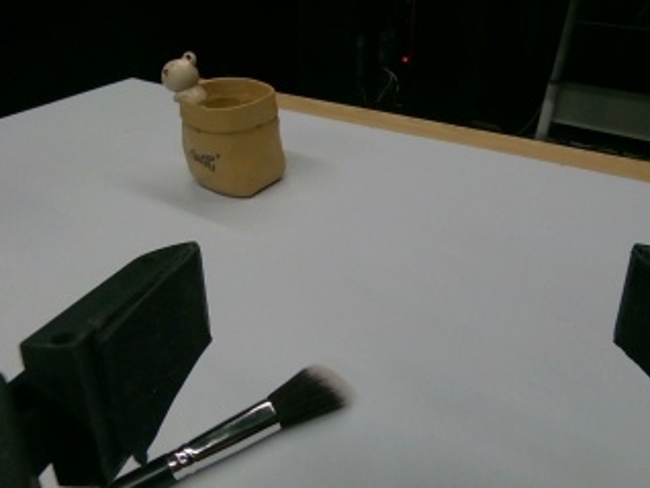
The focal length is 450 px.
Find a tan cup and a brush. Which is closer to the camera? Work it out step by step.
Tan cup: at (231, 141), depth ≈ 33.5 cm
Brush: at (313, 395), depth ≈ 20.6 cm
Compare the depths: 20.6 < 33.5
Answer: brush
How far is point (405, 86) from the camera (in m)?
1.999
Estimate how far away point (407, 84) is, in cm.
199.6
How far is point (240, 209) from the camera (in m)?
0.352
